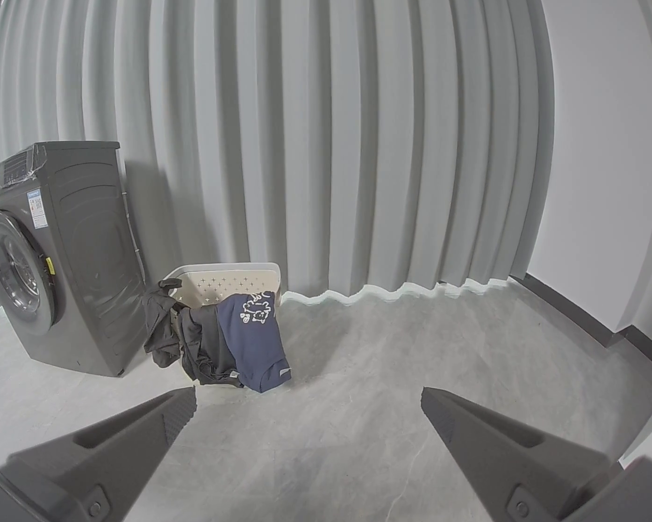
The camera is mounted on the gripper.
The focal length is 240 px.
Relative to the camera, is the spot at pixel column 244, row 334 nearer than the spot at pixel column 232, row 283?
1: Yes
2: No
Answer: 1
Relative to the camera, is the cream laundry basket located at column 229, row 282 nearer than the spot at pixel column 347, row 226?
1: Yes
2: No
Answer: 1
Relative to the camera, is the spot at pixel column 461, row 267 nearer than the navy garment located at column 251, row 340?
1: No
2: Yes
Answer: 1
